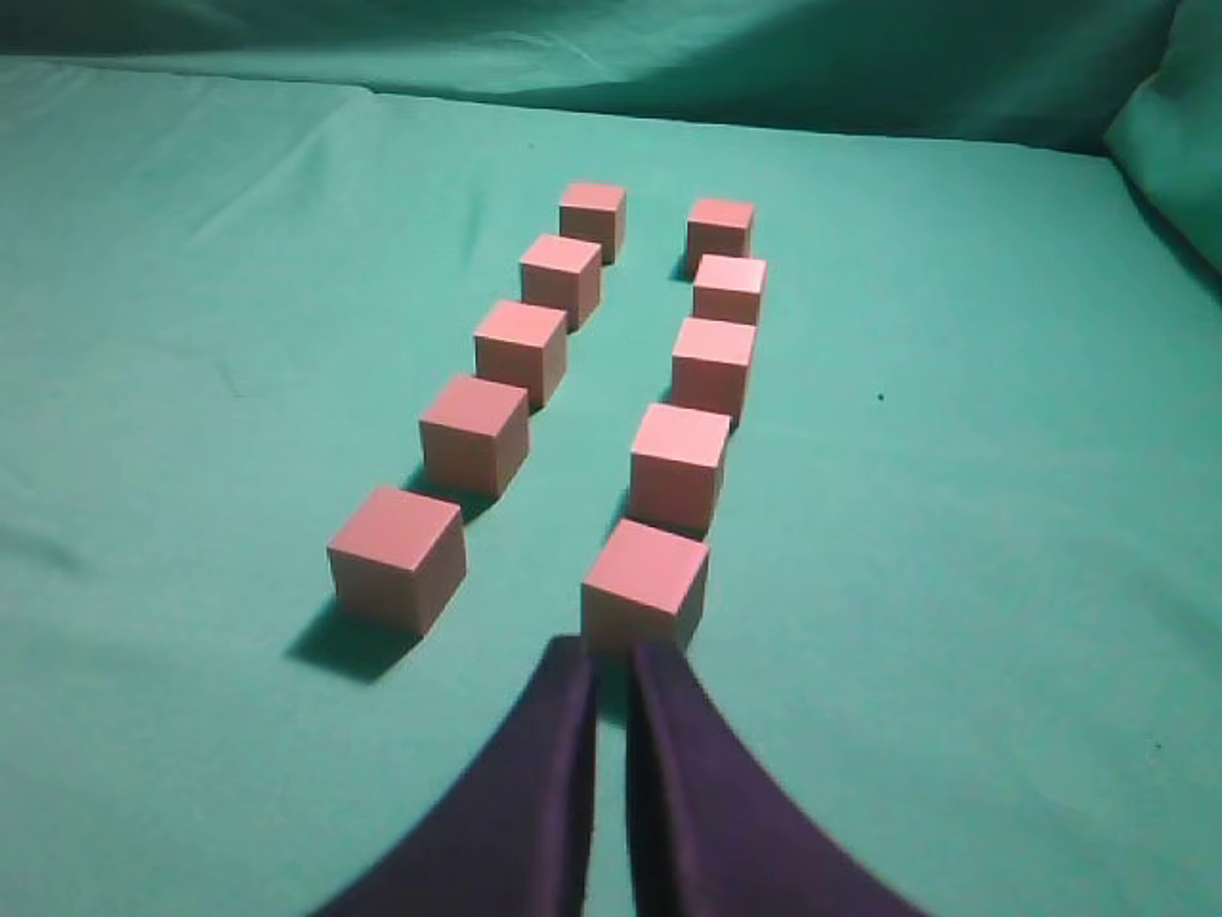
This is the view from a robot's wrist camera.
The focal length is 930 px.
(1) For the cube located at (396, 554), is its width over 70mm? (Y/N)
Solution: N.
